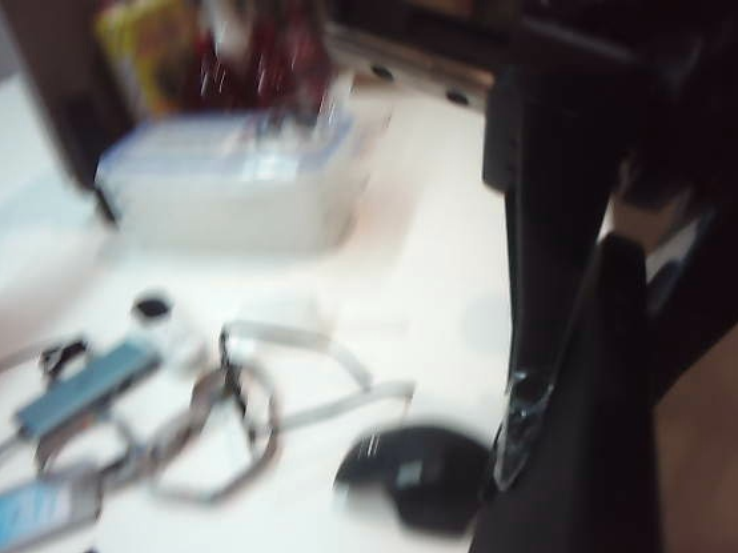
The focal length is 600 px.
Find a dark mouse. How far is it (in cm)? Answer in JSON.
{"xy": [429, 467], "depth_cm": 41.1}
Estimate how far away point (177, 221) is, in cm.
74.0
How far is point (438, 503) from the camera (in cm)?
41.3
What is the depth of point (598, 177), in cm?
12.1
